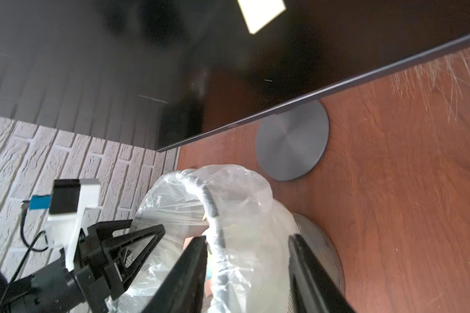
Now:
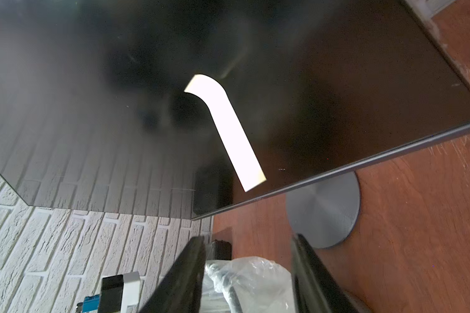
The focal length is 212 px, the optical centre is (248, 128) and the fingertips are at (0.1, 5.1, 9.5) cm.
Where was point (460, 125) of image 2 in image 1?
[454, 39]
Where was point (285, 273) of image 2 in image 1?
[261, 178]
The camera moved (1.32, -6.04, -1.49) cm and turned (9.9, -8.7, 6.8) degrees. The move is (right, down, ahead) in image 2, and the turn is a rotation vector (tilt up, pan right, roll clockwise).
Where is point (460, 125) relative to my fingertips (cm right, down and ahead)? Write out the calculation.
Match in image 1: (454, 39)
Lens distortion: small
Corrected for the turn = (454, 39) rotated by (-9.9, 8.7, -6.8) degrees = (496, 41)
Parallax in y = 41 − 125 = -84 px
Pixels from centre = 41 − 128 = -87 px
Depth = (focal length × move down − pixels from centre × move ahead) ÷ parallax = (212 × (-6.04) − (-87) × (-1.49)) ÷ (-84) = (-1280.48 − 129.63) ÷ (-84) = -1410.11 ÷ (-84) = 16.8 cm
Right of the camera = (x − centre x) × depth ÷ focal length = (460 − 248) × 16.8 ÷ 212 = 16.8 cm
Down from the camera = (y − centre y) × depth ÷ focal length = (125 − 128) × 16.8 ÷ 212 = -0.2 cm
Offset = (right, down, depth) − fingertips = (16.8, -0.2, 16.8) − (0.1, 5.1, 9.5) = (16.7, -5.3, 7.3) cm
If I closed now, would that point be between the fingertips? no
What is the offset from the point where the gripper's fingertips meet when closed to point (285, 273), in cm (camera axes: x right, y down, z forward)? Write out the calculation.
Match in image 1: (261, 178)
Lens distortion: small, but non-square pixels can throw off triangulation
Estimated depth ≈ 22.8 cm
Right of the camera ≈ 4.1 cm
Down from the camera ≈ 14.6 cm
Offset = (right, down, depth) − fingertips = (4.1, 14.6, 22.8) − (0.1, 5.1, 9.5) = (4.0, 9.5, 13.3) cm
If I closed now, would that point be between the fingertips? no
